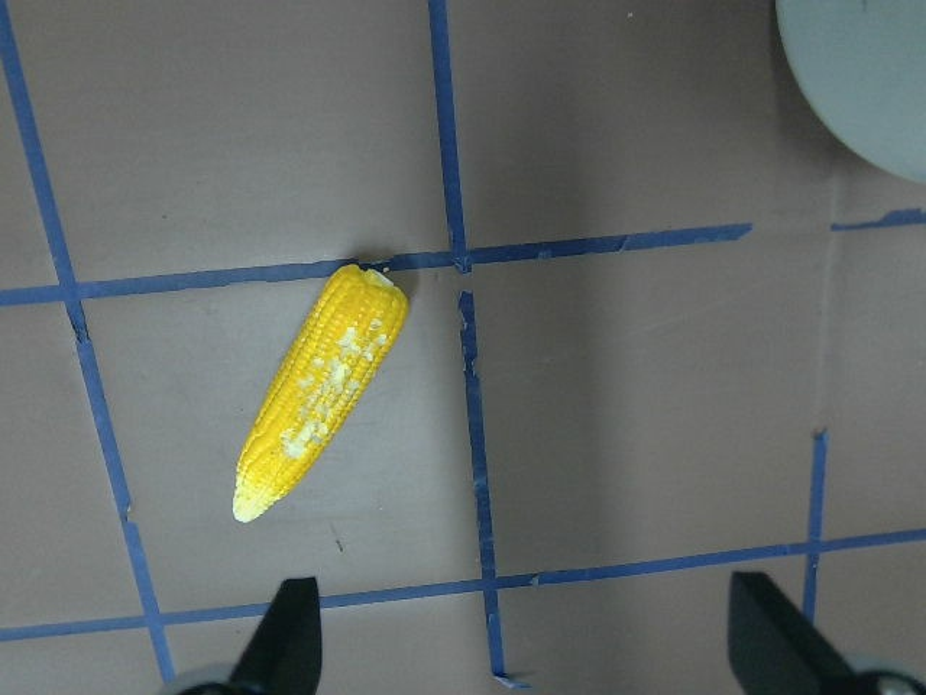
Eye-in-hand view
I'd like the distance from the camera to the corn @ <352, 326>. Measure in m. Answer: The depth is 0.378 meters.
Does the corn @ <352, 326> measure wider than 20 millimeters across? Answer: yes
